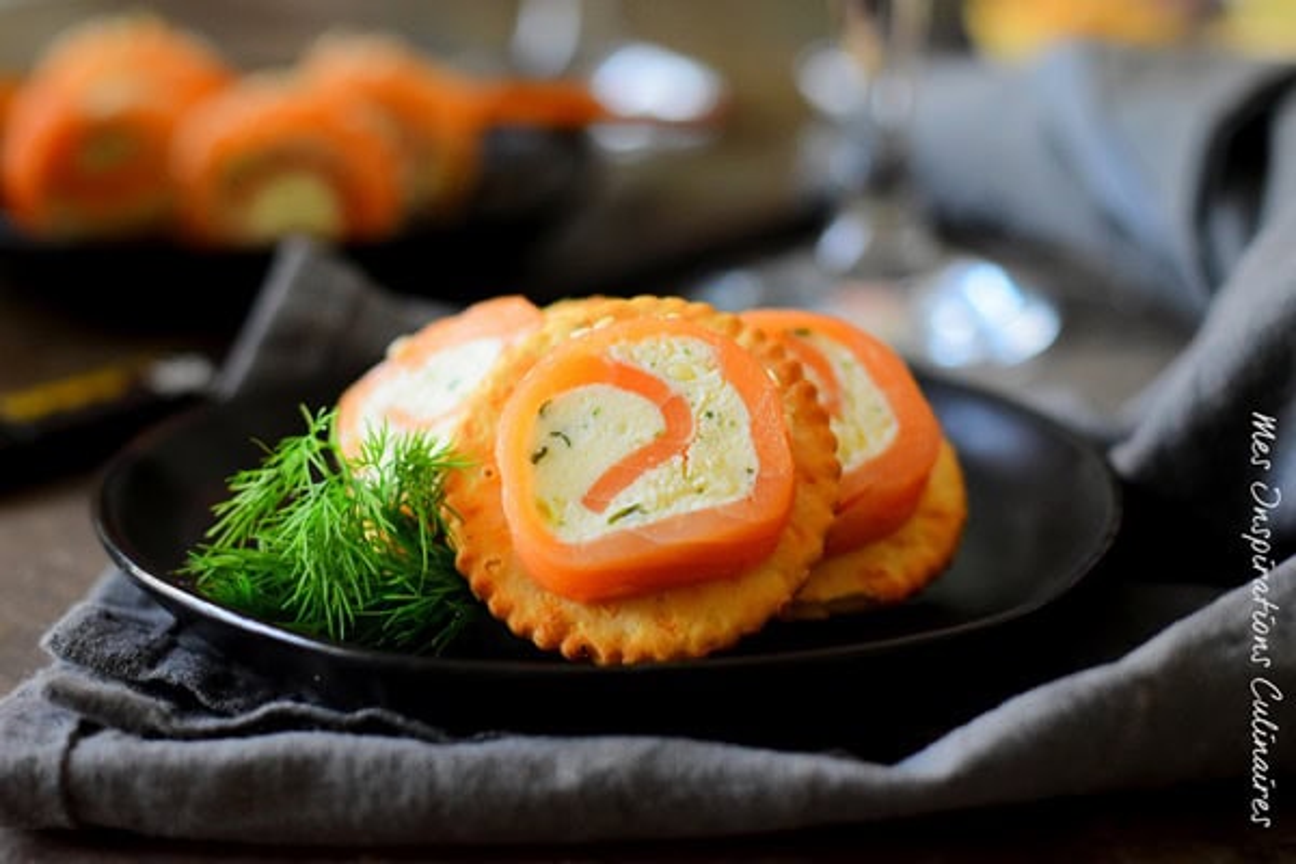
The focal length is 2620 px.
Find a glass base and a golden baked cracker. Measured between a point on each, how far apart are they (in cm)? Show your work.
Glass base: pixel (910, 307), depth ≈ 61.6 cm
Golden baked cracker: pixel (655, 610), depth ≈ 36.5 cm
Difference across the image ≈ 8.1 cm
Depth difference = 61.6 - 36.5 = 25.1 cm
Straight-line distance = sqrt(difference across the image^2 + depth difference^2) = sqrt(8.1^2 + 25.1^2) = 26.4 cm
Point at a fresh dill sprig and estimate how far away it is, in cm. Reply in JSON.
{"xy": [340, 541], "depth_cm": 38.0}
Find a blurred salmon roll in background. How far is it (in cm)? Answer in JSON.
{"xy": [286, 165], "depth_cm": 63.2}
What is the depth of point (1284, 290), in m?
0.42
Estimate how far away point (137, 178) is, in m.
0.63
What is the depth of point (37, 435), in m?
0.50
